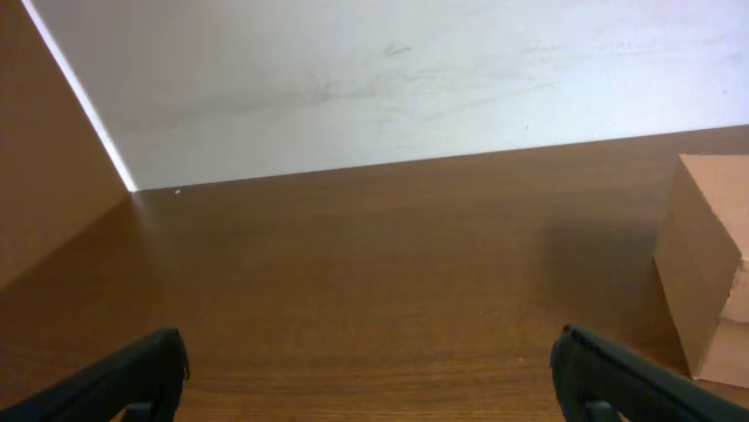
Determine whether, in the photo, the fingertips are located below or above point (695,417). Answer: above
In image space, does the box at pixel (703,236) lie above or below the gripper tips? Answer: above
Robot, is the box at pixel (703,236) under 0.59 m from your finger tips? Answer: yep
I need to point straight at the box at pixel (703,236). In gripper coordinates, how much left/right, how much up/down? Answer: 0.215 m to the right, 0.050 m down
